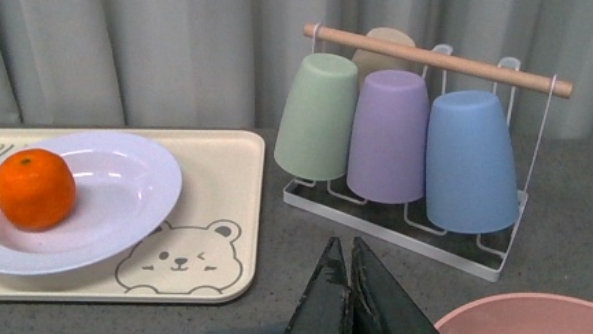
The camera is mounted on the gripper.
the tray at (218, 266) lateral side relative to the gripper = left
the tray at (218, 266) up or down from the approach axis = down
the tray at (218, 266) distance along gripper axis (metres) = 0.300
